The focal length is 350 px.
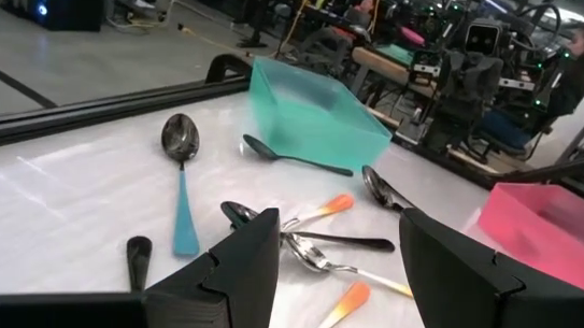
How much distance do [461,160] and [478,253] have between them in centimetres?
72.1

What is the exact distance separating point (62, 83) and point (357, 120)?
2.13m

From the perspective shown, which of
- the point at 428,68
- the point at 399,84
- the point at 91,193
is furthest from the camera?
the point at 399,84

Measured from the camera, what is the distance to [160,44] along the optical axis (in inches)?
132.18

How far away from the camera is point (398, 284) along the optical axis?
1.079 ft

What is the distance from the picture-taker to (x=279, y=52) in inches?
169.65

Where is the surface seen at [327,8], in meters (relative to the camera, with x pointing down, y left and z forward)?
(-1.792, -0.412, 3.971)

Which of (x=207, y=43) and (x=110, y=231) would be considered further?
(x=207, y=43)

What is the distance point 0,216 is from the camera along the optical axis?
0.25 metres

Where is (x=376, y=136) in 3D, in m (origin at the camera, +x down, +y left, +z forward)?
(-0.041, -0.123, 0.499)

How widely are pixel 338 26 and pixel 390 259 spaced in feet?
12.45

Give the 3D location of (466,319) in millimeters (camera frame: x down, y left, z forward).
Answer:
(31, -35, 68)

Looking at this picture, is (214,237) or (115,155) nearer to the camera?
(214,237)

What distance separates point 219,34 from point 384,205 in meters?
4.37

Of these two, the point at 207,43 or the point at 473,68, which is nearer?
the point at 473,68

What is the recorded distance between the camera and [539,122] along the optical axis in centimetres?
198.9

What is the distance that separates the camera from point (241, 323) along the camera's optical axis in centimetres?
6.7

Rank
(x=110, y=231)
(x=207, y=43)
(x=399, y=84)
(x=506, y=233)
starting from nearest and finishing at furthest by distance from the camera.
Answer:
(x=110, y=231) → (x=506, y=233) → (x=399, y=84) → (x=207, y=43)

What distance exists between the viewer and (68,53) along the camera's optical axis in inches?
98.83

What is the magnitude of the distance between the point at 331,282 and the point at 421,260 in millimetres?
231

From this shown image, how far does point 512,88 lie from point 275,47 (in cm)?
427.6

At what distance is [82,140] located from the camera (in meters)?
0.35

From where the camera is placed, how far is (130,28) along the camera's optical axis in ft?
11.32
